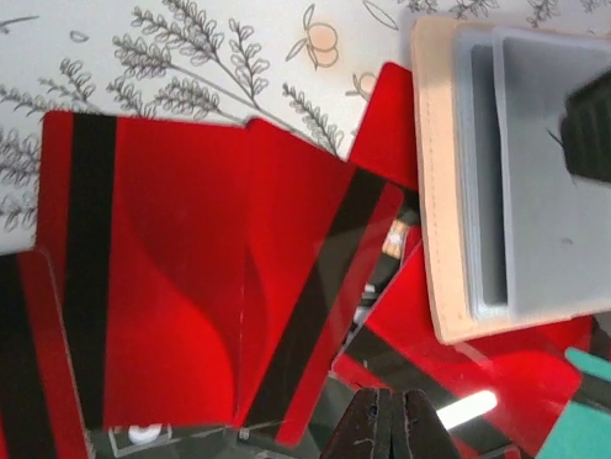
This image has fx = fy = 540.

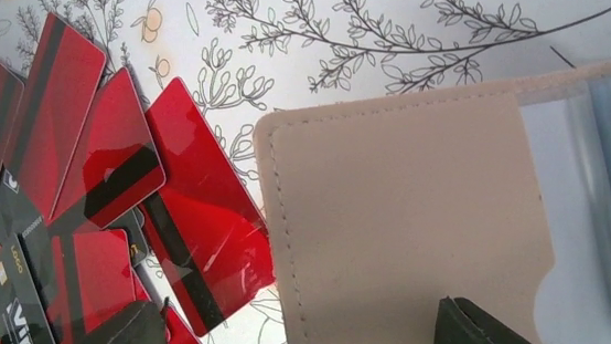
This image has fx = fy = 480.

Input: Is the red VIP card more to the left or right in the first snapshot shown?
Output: left
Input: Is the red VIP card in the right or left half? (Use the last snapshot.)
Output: left
